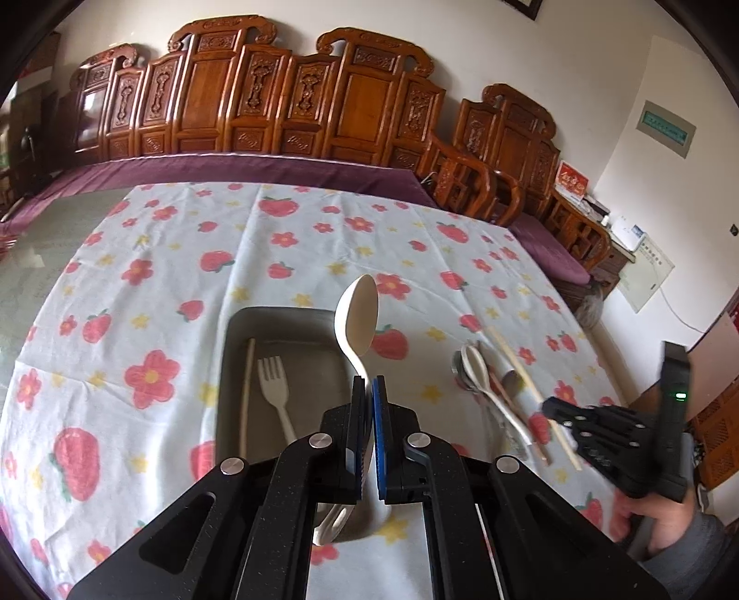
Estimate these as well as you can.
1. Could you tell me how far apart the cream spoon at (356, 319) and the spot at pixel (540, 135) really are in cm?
roughly 167.2 cm
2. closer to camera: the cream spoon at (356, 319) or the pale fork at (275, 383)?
the cream spoon
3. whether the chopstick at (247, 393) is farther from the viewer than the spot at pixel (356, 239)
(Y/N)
N
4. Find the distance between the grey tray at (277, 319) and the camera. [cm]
roughly 27.2 cm
